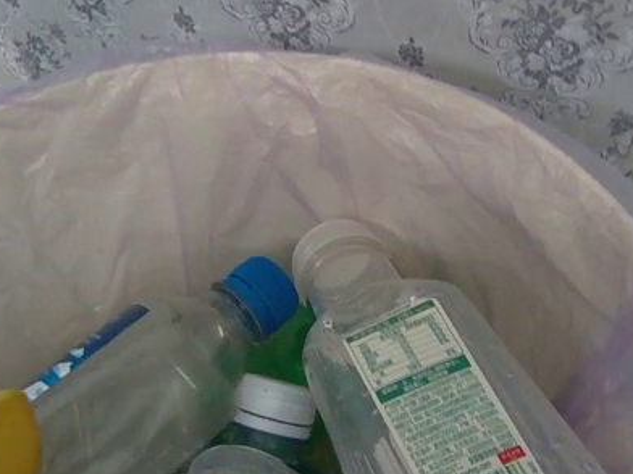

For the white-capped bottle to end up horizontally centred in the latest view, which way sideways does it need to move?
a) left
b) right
a)
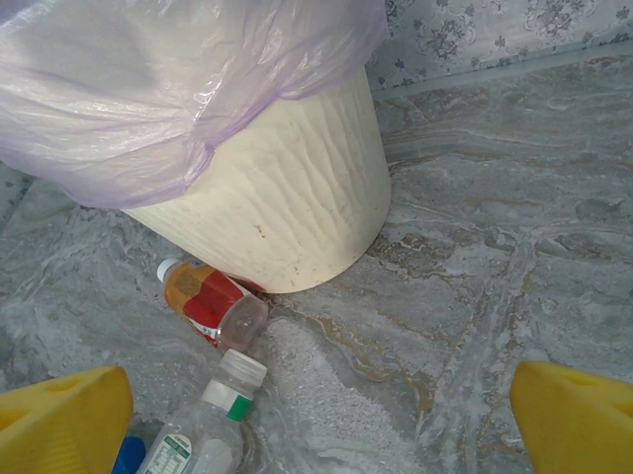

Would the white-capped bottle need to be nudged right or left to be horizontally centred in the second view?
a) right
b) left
a)
